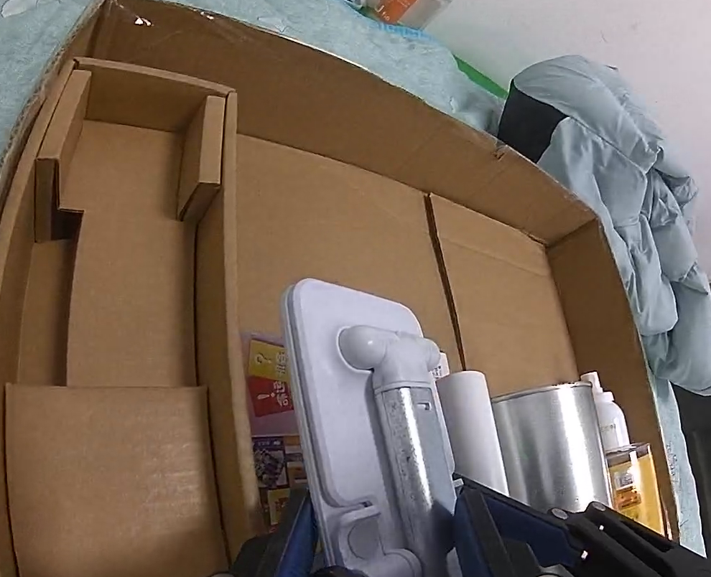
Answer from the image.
Find the distance between the point at <238, 155> and the camera. Give it in centimeters. No need to be exact. Say it as you would aloud. Twenty-five centimetres
Can you tell how far the point at <80, 146> is from the camera? Give it in centimeters. No need to be exact. Say it as you would aloud. Fifteen centimetres
how much further is the big cardboard box at pixel <339, 224> than the cardboard divider insert at pixel <130, 260> from the cam
Give it in centimeters. No need to be exact. Say it as you would aloud. Thirteen centimetres
Quick one: depth of the point at <516, 238>? Give it in centimeters. No need to be exact. Say it as you would aloud. Thirty-nine centimetres
Looking at this photo, is the point at <414, 484> or the point at <622, 198> farther from where the picture was taken? The point at <622, 198>
What is the distance between the camera and the point at <212, 540>? Give it in centimeters. No need to be exact. Say it as you would aloud. Eleven centimetres
Please compute the straight-line distance between the cardboard divider insert at pixel <130, 260> and the point at <212, 540>. Give it in centimeters. No need to be exact. Say it as you would aloud. Ten centimetres
What's the camera depth reading for the point at <597, 341>? Give it in centimeters. No need to be exact. Say it as you would aloud. Thirty-six centimetres
